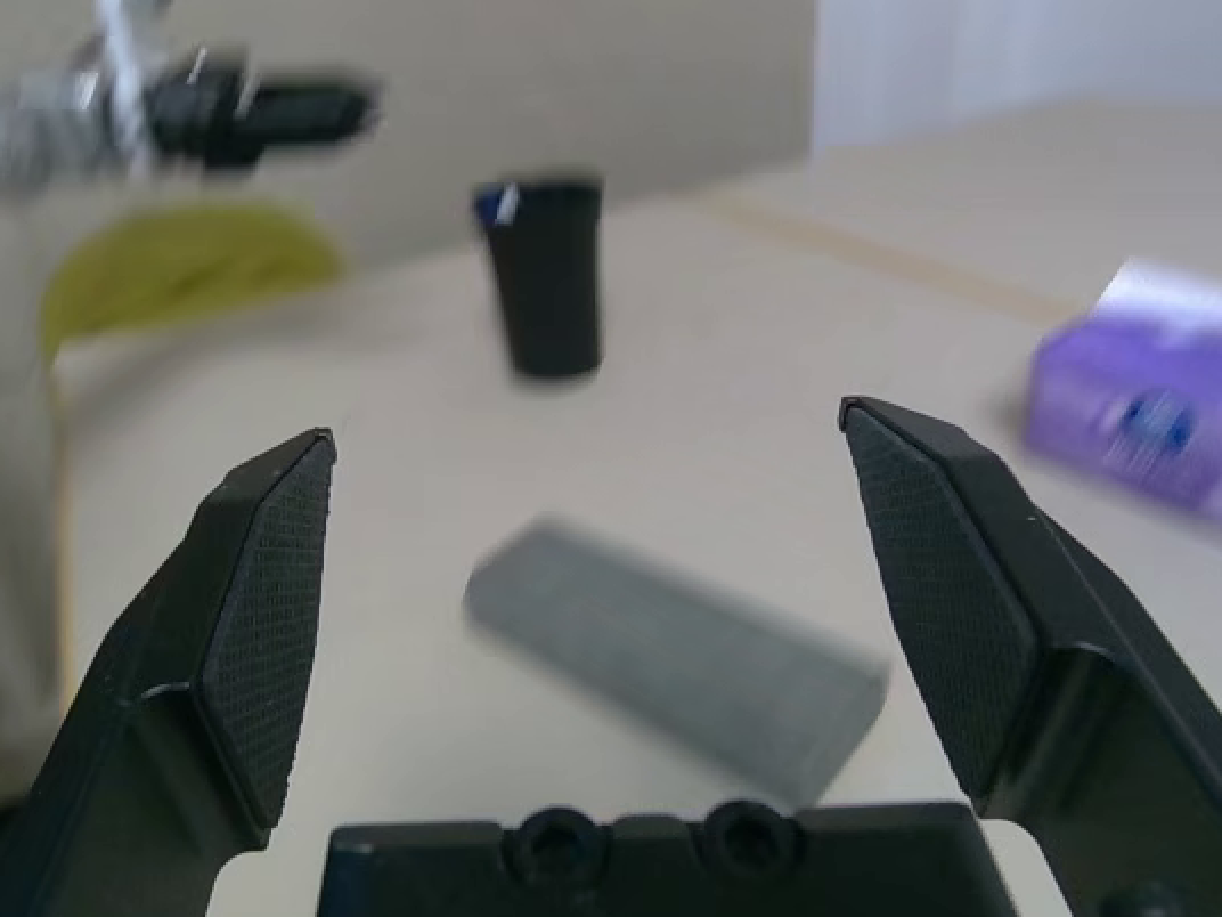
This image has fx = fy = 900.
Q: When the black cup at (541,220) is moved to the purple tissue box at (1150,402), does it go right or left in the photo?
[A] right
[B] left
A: [A] right
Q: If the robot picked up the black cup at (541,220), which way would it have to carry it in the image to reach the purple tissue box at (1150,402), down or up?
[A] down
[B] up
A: [A] down
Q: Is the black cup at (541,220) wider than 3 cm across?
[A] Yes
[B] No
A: [A] Yes
